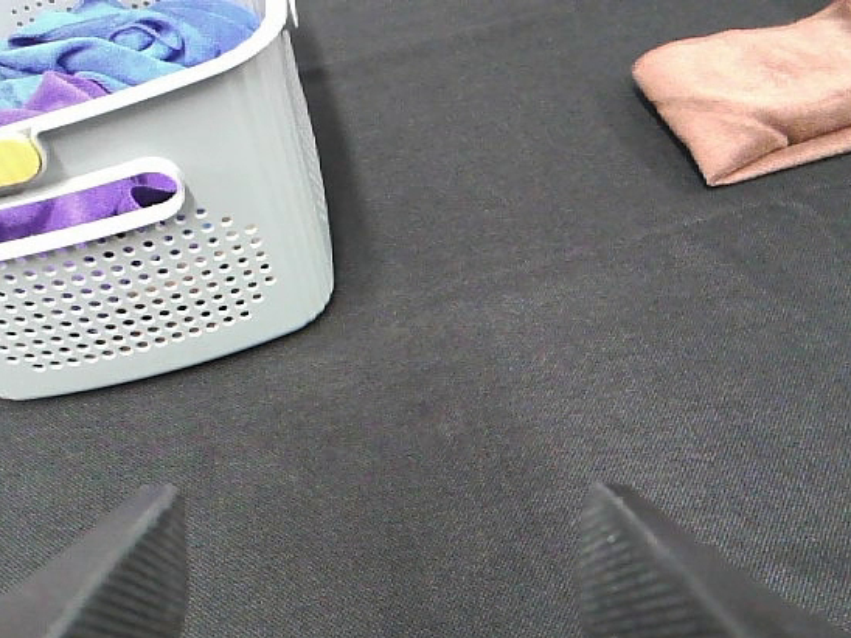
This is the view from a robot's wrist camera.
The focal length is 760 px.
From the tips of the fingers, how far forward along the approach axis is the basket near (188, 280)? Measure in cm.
30.6

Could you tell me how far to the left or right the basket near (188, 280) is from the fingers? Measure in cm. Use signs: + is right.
-10.1

